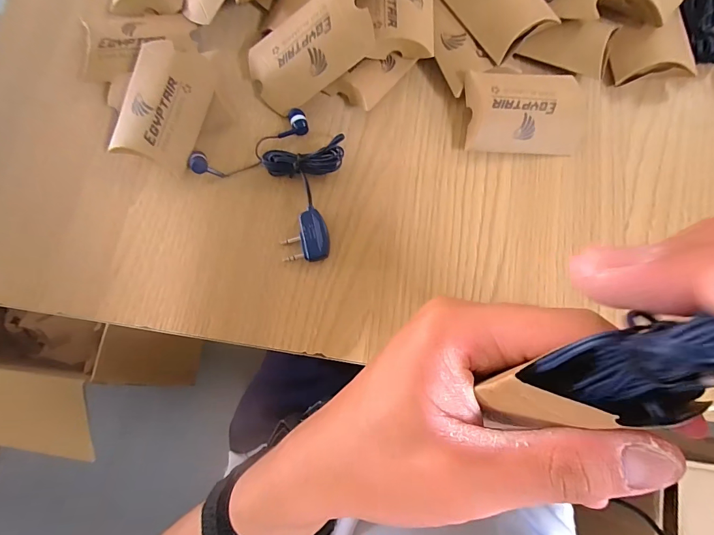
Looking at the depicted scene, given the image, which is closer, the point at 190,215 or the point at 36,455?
the point at 190,215

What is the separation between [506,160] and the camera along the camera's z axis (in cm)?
27.5

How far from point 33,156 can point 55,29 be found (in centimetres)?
10.7

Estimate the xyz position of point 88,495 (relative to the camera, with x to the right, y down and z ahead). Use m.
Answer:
(-0.851, 0.723, 1.188)

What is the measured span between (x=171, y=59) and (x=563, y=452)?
31.2 cm

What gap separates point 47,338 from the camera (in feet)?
2.41

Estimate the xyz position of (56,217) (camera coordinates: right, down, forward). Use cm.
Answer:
(-21.3, -3.5, 26.6)

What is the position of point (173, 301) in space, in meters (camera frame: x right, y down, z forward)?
(-0.125, 0.023, 0.256)

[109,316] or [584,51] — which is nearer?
[109,316]

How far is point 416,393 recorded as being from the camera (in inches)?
5.06

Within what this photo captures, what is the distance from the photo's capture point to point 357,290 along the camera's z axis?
0.840 feet

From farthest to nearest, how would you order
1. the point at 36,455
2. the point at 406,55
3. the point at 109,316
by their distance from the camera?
the point at 36,455
the point at 406,55
the point at 109,316

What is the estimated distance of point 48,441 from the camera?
39.54 inches

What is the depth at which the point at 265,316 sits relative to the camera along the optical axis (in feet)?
0.83

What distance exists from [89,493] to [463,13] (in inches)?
62.41

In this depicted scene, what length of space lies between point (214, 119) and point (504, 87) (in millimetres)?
210

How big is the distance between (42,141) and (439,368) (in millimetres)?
327

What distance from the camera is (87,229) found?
0.871 ft

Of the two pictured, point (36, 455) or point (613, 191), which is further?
point (36, 455)

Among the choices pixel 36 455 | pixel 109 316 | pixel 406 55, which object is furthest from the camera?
pixel 36 455

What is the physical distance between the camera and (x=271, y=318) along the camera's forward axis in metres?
0.25

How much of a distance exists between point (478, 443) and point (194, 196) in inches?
9.63

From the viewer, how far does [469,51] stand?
0.904 ft
